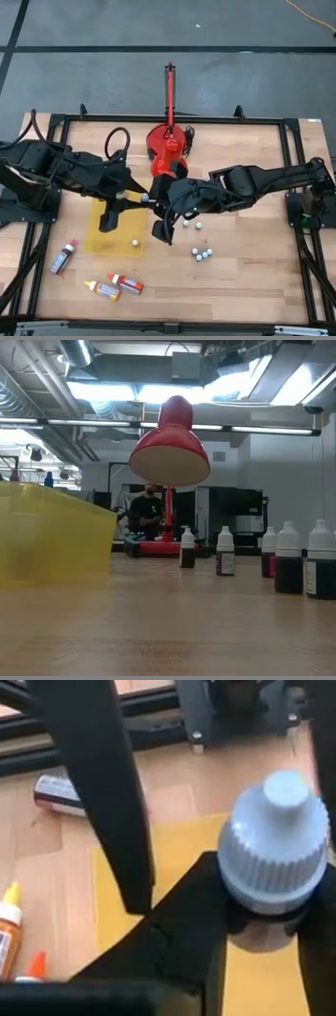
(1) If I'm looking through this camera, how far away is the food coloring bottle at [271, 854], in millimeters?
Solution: 76
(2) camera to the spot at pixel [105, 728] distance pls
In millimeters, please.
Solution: 80
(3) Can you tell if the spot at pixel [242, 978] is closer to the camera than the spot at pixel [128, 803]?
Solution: No
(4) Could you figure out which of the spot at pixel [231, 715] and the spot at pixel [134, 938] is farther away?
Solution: spot at pixel [231, 715]
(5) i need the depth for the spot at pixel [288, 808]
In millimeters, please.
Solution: 72
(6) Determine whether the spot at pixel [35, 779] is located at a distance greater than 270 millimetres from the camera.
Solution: Yes
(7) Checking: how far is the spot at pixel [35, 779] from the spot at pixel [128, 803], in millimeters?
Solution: 513
